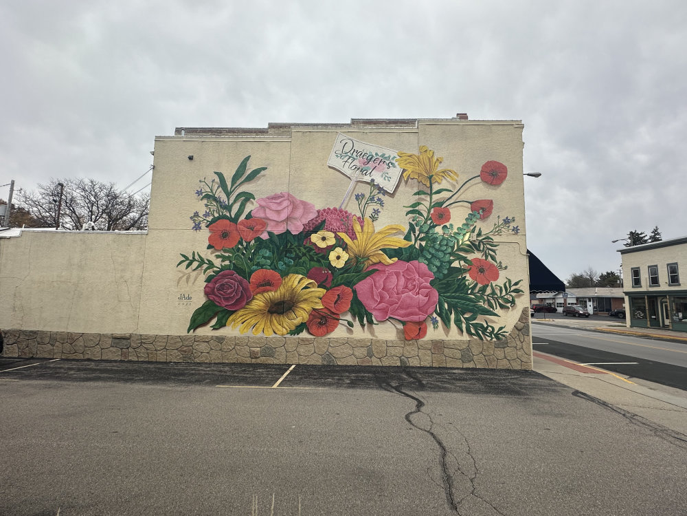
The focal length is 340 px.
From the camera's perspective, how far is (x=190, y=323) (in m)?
10.2

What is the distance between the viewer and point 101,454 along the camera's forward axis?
411 centimetres

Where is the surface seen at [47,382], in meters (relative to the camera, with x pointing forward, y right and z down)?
(7.67, -6.72, 2.82)

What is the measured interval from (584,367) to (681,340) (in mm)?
18666

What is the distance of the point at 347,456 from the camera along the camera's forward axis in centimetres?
421

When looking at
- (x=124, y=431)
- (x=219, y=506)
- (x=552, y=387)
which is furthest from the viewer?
(x=552, y=387)

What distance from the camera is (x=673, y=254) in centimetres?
2894

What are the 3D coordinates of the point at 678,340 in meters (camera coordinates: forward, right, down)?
(22.77, 22.59, 5.54)

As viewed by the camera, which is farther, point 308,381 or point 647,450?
point 308,381

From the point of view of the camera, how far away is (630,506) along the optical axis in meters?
3.29

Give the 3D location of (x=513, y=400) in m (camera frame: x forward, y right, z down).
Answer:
(6.87, 3.46, 2.89)

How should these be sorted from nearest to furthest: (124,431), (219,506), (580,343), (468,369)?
(219,506)
(124,431)
(468,369)
(580,343)

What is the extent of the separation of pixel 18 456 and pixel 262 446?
285 cm

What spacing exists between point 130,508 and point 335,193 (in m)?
8.69

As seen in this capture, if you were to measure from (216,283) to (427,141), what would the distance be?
7865mm

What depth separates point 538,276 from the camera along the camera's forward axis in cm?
1133

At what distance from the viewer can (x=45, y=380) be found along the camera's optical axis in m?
7.86

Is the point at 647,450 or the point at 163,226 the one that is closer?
the point at 647,450

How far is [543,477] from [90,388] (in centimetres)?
837

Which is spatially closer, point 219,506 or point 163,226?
point 219,506

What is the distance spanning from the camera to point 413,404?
6.45 m

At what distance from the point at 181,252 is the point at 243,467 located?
8065mm

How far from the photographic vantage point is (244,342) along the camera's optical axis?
10.1m
